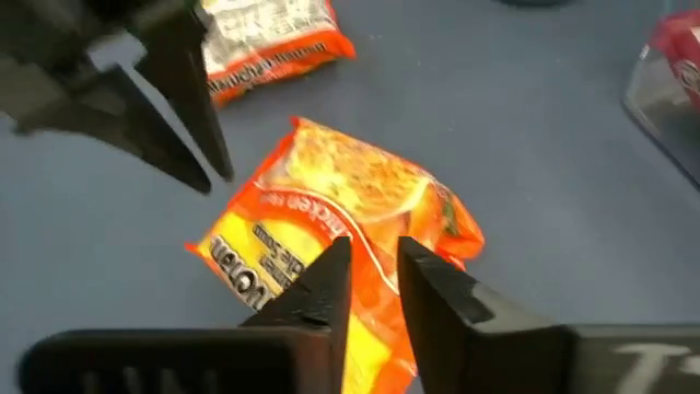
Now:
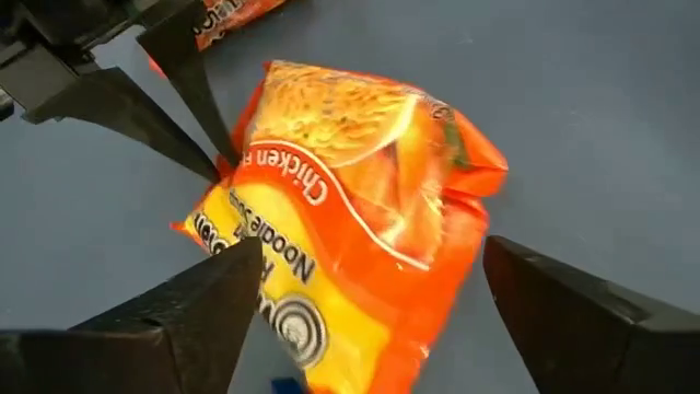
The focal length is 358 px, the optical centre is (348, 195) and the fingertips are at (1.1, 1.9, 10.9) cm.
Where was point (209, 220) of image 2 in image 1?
[232, 249]
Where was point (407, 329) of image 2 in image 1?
[403, 352]
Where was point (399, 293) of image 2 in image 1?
[400, 324]
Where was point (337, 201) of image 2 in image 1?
[361, 248]
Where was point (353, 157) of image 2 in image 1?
[376, 216]
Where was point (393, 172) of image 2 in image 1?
[403, 231]
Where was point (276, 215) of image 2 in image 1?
[304, 251]
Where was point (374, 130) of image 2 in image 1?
[394, 199]
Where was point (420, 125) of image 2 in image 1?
[427, 200]
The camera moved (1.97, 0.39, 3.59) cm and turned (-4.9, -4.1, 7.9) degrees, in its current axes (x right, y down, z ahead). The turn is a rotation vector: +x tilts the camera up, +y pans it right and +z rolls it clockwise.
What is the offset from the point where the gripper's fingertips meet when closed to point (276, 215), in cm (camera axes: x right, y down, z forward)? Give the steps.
In image 1: (304, 251)
Lens distortion: small
Without the rotation = (304, 251) rotated by (4.9, 4.1, -7.9) degrees = (336, 223)
Disparity in x = 336 − 276 = 60 px
Pixels from centre = 336 − 348 = -12 px
Depth = (focal length × move right − pixels from centre × move ahead) ÷ disparity = (358 × 1.97 − (-12) × 3.59) ÷ 60 = (705.26 − (-43.08)) ÷ 60 = 748.34 ÷ 60 = 12.5 cm
Right of the camera = (x − centre x) × depth ÷ focal length = (276 − 348) × 12.5 ÷ 358 = -2.5 cm
Down from the camera = (y − centre y) × depth ÷ focal length = (215 − 195) × 12.5 ÷ 358 = 0.7 cm
From the fingertips = (right, down, depth) − fingertips = (-2.5, 0.7, 12.5) − (1.1, 1.9, 10.9) = (-3.6, -1.2, 1.6) cm
If I closed now, would that point be between the fingertips? no
